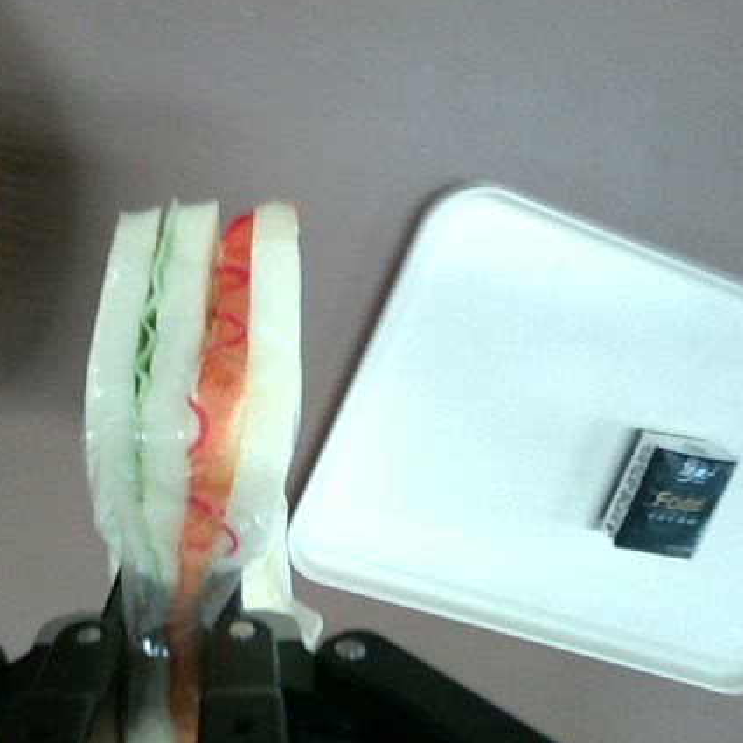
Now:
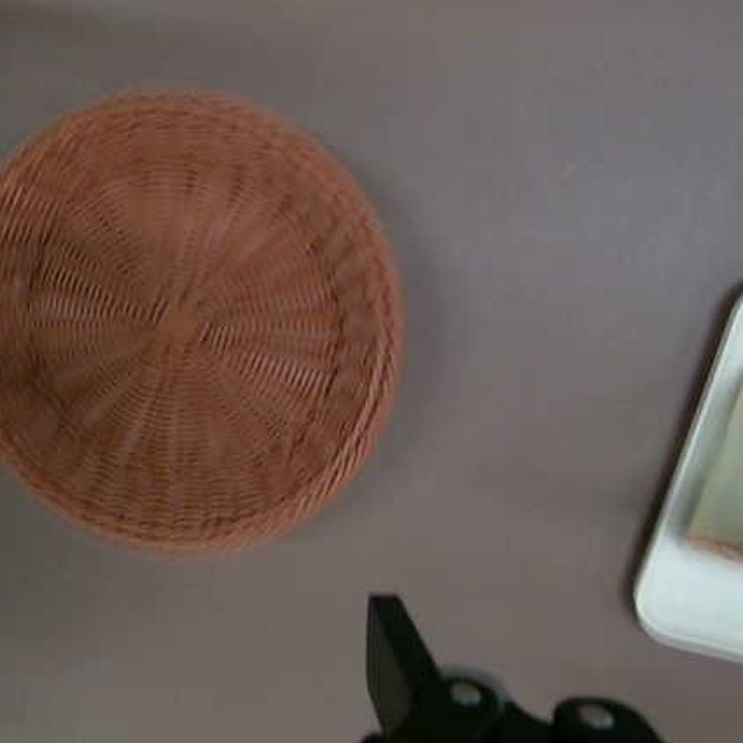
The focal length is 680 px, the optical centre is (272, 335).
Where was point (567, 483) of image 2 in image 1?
hidden
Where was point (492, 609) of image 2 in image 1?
hidden
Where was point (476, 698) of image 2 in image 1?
on the gripper
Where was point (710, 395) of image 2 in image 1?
[389, 324]
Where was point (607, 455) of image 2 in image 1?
hidden
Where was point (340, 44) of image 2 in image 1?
out of view
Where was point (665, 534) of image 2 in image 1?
[326, 473]
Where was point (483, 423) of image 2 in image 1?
hidden
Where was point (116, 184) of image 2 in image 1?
out of view
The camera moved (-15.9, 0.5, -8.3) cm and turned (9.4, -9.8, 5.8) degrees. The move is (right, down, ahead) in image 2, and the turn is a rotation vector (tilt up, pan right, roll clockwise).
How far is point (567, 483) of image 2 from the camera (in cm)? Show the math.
Same point in image 1: hidden, so can't triangulate
Estimated depth ≈ 47.3 cm
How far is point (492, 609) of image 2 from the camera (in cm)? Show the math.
Same point in image 1: hidden, so can't triangulate
Estimated depth ≈ 49.4 cm
